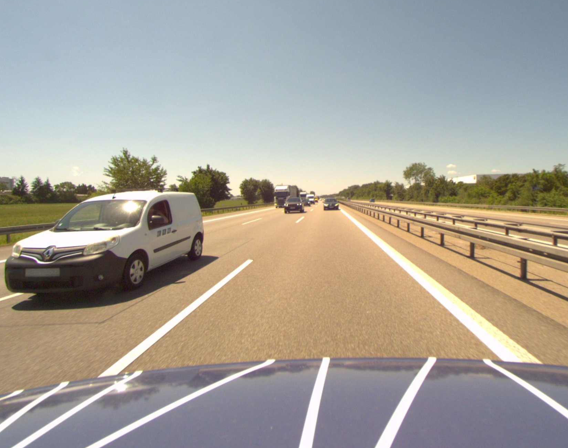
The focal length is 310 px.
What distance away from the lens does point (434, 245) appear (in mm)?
9785

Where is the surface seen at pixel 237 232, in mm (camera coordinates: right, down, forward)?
(-2255, 385, 16462)

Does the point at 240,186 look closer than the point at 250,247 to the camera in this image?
No

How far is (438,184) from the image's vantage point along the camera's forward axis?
65.5 m

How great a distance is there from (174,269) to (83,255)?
115 inches

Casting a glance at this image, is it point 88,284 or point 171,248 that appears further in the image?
point 171,248

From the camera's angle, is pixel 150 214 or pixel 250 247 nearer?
pixel 150 214

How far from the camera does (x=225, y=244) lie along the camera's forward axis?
12358 millimetres

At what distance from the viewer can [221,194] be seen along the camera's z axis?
5328 cm

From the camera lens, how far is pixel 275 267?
7.67 metres

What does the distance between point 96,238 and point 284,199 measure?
49761mm

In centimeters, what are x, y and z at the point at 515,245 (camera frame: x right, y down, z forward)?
(791, 76, 978)

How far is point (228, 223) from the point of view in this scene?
2311 cm

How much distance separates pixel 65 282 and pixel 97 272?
47 centimetres

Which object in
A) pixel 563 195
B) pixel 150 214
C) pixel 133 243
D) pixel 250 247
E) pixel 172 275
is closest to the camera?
pixel 133 243

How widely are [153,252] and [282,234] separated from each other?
8391mm

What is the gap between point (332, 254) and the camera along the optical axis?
29.1 ft

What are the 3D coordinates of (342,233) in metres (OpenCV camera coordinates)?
(2.66, 0.41, 13.94)

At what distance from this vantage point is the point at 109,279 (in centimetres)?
553

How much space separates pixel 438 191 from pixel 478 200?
59.2 feet

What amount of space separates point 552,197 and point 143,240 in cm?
4099

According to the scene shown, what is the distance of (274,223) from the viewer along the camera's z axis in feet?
69.9

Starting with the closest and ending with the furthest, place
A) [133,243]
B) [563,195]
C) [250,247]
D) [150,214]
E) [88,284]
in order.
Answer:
[88,284], [133,243], [150,214], [250,247], [563,195]
